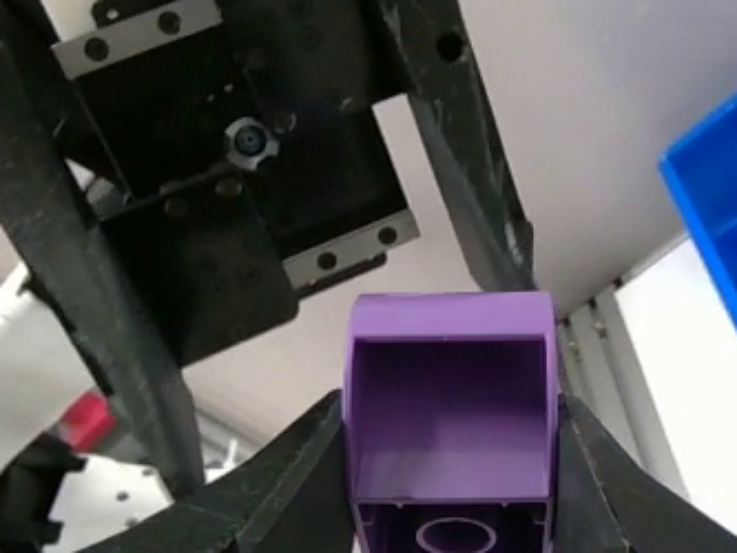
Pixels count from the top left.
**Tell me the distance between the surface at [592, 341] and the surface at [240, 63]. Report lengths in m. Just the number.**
0.534

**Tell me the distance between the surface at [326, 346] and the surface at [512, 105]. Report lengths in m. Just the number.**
0.291

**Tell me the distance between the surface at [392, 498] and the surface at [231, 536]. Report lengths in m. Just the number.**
0.047

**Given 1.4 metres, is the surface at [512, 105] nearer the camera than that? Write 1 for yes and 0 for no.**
1

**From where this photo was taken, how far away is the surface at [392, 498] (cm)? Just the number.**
12.9

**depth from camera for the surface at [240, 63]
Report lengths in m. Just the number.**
0.242

